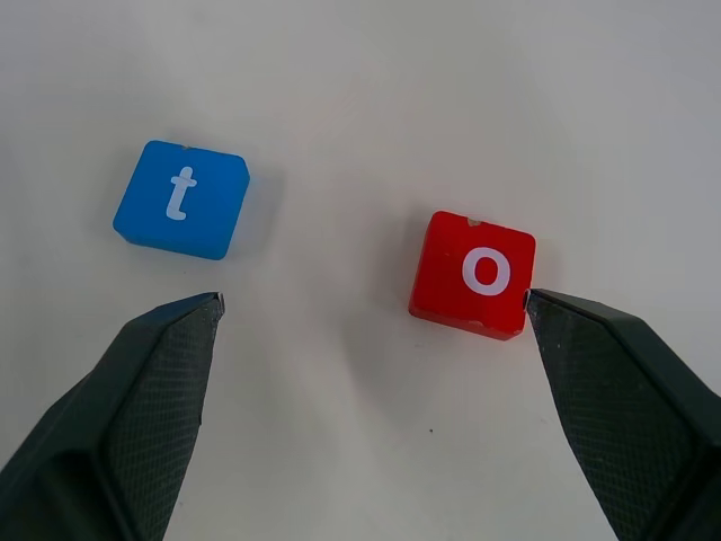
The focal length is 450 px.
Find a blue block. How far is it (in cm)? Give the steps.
Pixel: (181, 203)
Edges: (127, 187), (239, 210)
Span in the image = √((239 - 127)² + (210 - 187)²) = 114 px
True span ≈ 3.6 cm
Depth = focal length · true span / span in the image = 450 · 3.6 / 114 = 14.2 cm
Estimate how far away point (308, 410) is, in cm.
13.5
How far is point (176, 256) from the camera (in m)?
0.15
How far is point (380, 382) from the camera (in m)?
0.14
